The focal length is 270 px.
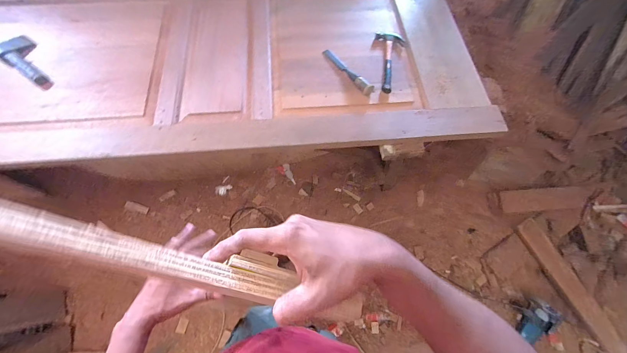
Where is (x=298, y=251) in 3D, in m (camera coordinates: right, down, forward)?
(-0.012, 0.063, 0.229)

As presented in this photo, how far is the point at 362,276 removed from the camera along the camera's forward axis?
0.23m

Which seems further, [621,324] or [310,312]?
[621,324]

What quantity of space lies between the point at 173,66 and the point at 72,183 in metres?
0.96

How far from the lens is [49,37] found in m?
1.08

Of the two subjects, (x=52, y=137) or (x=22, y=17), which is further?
(x=22, y=17)

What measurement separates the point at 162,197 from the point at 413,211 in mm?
1517

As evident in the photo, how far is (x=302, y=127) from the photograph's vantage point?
2.909 feet

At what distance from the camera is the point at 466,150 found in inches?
63.54

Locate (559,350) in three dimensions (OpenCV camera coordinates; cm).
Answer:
(134.3, 95.0, 148.2)

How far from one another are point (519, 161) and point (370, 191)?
0.87 metres

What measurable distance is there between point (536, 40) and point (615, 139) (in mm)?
921

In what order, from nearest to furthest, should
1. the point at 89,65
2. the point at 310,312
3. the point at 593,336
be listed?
the point at 310,312 → the point at 89,65 → the point at 593,336

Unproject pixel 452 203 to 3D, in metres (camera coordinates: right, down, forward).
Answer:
(0.826, 0.161, 1.621)

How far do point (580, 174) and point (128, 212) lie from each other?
2.83 meters

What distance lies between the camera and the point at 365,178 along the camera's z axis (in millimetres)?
1664

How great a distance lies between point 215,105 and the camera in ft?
2.98

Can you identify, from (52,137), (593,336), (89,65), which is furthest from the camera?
(593,336)

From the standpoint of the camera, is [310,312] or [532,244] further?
[532,244]

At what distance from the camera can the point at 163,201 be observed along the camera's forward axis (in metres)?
1.64

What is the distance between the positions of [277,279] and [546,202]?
196.9 centimetres

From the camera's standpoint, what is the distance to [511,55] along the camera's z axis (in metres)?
1.58

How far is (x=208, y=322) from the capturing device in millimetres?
1357
